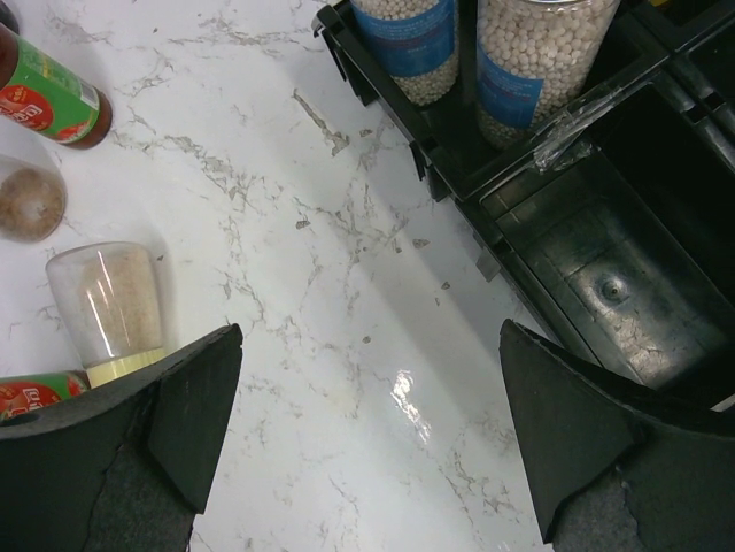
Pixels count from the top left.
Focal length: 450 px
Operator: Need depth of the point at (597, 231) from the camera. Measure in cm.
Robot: ~28.6 centimetres
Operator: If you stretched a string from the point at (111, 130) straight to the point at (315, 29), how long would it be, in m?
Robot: ~0.188 metres
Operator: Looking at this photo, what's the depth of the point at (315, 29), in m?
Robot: ~0.306 metres
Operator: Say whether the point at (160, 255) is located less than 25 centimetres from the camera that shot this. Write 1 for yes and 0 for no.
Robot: 0
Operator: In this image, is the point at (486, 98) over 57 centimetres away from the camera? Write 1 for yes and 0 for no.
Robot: 0
